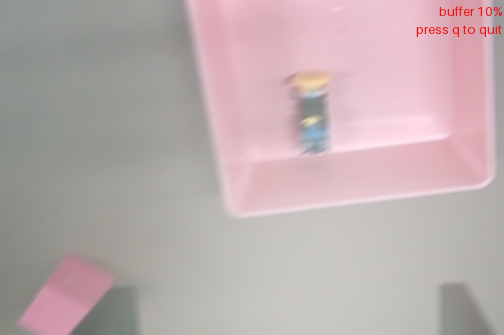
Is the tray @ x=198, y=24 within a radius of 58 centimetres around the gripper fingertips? Yes
